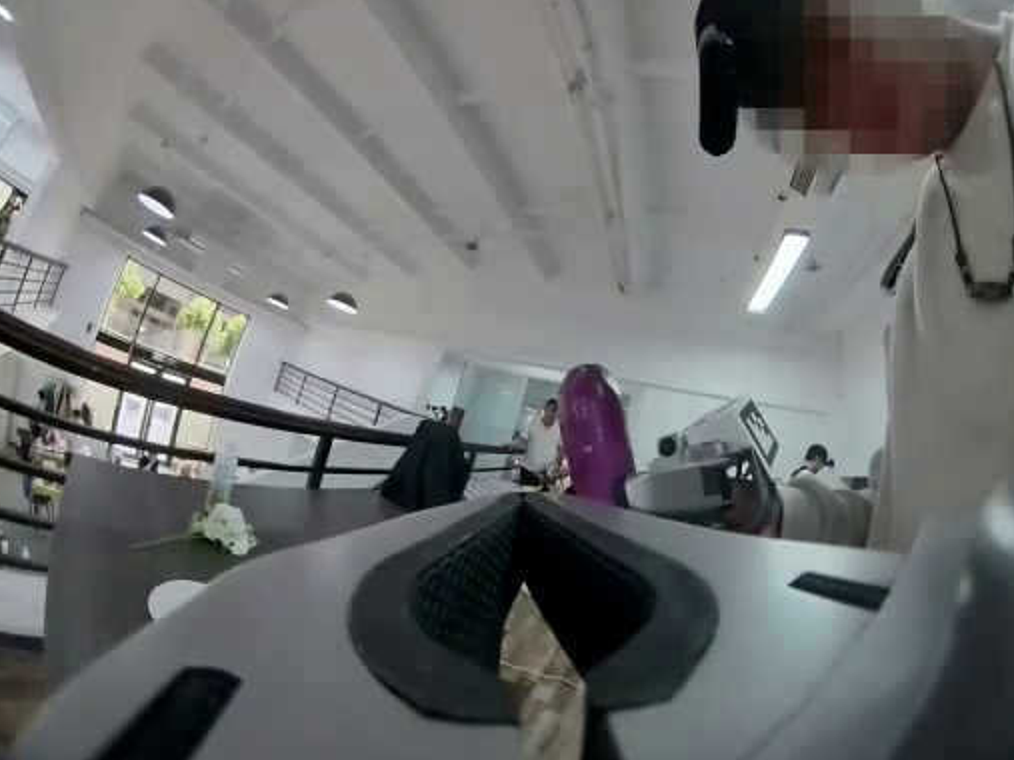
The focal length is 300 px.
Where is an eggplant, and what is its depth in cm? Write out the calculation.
Location: (591, 433)
Edge pixels: (562, 441), (627, 432)
Span in pixels = sqrt((627 - 562)**2 + (441 - 432)**2) = 66 px
Physical span ~ 4.1 cm
Distance from the camera = focal length * physical span / span in pixels = 300 * 4.1 / 66 = 18.6 cm
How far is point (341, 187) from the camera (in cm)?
364.3
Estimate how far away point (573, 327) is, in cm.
430.4
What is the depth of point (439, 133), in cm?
264.0
